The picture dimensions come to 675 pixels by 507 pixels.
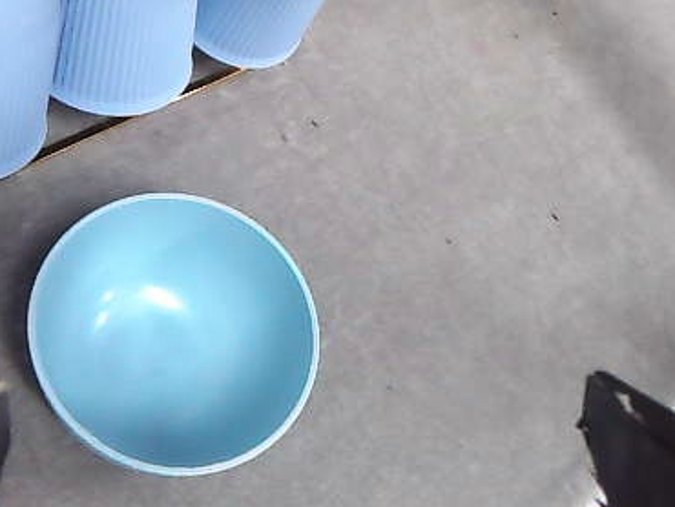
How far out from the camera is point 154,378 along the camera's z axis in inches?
14.51

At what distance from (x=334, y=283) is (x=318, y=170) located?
0.230 ft

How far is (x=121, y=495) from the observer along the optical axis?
1.157ft

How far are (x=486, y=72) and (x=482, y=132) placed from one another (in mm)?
54

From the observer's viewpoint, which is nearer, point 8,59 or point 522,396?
point 8,59

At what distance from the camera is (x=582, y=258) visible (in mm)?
523

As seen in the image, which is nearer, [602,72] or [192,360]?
[192,360]

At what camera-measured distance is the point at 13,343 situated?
0.361 metres

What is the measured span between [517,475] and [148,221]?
8.97 inches

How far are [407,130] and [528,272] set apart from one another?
4.43 inches

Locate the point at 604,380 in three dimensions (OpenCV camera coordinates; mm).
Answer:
(38, 18, 122)

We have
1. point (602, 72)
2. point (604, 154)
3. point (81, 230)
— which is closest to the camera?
point (81, 230)

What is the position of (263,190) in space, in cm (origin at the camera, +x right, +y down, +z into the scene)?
(-4.0, -3.4, 45.0)

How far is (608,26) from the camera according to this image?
25.42 inches

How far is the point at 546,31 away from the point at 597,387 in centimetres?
53.6

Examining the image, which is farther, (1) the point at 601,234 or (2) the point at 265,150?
(1) the point at 601,234

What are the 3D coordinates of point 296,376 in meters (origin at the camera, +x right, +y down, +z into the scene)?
(-0.017, 0.052, 0.351)

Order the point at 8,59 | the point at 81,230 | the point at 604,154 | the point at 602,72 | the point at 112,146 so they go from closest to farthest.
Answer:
1. the point at 8,59
2. the point at 81,230
3. the point at 112,146
4. the point at 604,154
5. the point at 602,72

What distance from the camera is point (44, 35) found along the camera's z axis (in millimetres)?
308

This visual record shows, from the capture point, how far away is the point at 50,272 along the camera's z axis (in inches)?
12.71

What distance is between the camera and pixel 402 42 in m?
0.545

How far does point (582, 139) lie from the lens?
1.883ft

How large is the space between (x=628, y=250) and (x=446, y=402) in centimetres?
18.4
